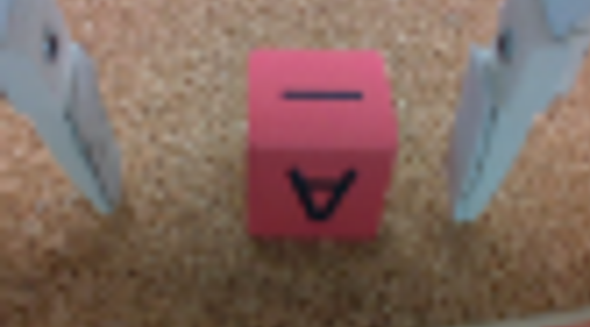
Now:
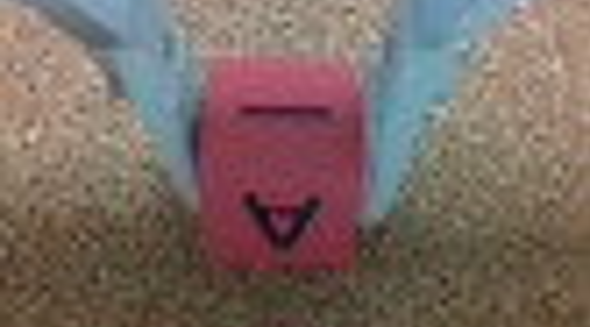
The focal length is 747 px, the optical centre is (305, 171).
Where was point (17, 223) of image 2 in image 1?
[102, 217]
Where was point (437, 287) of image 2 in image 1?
[489, 256]
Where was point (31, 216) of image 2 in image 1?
[112, 210]
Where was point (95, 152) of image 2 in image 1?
[161, 151]
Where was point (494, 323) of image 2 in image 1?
[544, 283]
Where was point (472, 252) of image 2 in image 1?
[517, 222]
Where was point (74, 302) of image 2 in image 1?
[162, 283]
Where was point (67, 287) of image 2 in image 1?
[154, 271]
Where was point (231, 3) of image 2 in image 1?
[268, 12]
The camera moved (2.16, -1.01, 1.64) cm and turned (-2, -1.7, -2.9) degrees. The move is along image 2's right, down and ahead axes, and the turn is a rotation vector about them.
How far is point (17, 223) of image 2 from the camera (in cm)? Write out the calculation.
Same point in image 1: (102, 217)
Lens distortion: small
With the camera's turn undone = (102, 217) rotated by (2, 1.7, 2.9) degrees = (124, 181)
Disparity in x = 124 - 17 = 107 px
Pixels from centre = 124 - 305 = -181 px
Depth = (focal length * move right - pixels from centre * move ahead) / disparity = (747 * 2.16 - (-181) * 1.64) / 107 = (1613.52 - (-296.84)) / 107 = 1910.36 / 107 = 17.9 cm
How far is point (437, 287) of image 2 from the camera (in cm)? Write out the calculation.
Same point in image 1: (489, 256)
Lens distortion: small
With the camera's turn undone = (489, 256) rotated by (2, 1.7, 2.9) degrees = (508, 240)
Disparity in x = 508 - 437 = 71 px
Pixels from centre = 508 - 305 = 203 px
Depth = (focal length * move right - pixels from centre * move ahead) / disparity = (747 * 2.16 - 203 * 1.64) / 71 = (1613.52 - 332.92) / 71 = 1280.6 / 71 = 18.0 cm
